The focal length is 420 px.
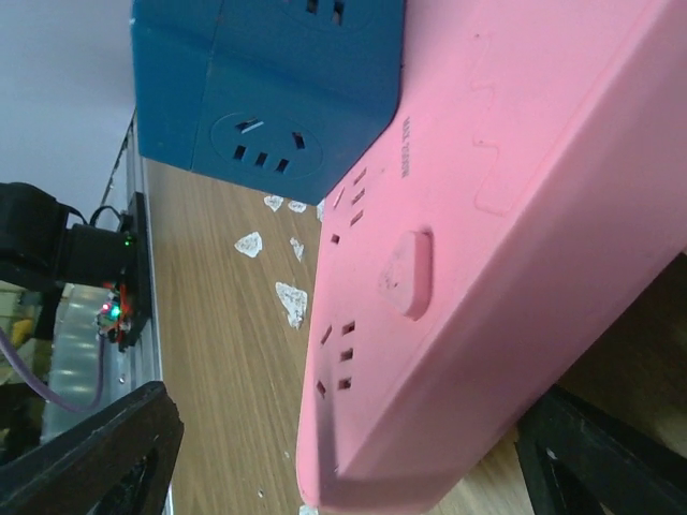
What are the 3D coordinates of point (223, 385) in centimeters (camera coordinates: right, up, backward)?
(-7.1, -7.4, -24.4)

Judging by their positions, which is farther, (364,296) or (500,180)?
(364,296)

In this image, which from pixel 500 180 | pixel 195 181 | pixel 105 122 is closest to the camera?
pixel 500 180

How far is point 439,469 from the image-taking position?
8.7 centimetres

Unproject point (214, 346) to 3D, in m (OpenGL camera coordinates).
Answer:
(-0.083, -0.055, -0.266)

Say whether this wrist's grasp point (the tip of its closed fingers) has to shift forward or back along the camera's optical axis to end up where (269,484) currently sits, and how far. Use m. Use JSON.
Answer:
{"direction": "forward", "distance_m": 0.094}

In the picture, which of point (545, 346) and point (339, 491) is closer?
point (545, 346)

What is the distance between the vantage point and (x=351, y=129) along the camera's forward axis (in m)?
0.103

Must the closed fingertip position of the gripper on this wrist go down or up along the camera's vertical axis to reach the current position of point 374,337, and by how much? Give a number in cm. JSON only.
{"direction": "up", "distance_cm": 1.7}

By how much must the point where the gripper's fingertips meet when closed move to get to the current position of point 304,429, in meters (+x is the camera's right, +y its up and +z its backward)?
(-0.011, -0.011, -0.011)

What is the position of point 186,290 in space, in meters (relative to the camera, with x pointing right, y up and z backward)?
(-0.123, -0.024, -0.325)

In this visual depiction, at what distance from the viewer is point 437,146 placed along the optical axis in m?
0.079

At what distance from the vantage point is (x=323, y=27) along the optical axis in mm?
98

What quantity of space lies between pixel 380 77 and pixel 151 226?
16.02 inches

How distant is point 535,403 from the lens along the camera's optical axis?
83 millimetres

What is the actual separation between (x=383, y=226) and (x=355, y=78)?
0.036m

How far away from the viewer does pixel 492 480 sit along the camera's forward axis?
113 mm

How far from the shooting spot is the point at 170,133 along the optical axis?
0.355ft

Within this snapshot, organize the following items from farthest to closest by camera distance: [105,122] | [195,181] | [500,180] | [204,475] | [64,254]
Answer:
[105,122], [64,254], [195,181], [204,475], [500,180]

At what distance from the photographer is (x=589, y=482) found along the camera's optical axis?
0.067 metres

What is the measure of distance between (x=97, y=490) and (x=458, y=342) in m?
0.062

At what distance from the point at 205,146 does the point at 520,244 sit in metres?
0.087

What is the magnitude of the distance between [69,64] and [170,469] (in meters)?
0.676

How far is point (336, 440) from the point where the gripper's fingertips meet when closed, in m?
0.008

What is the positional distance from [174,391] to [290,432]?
0.153m

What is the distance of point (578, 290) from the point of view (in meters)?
0.062
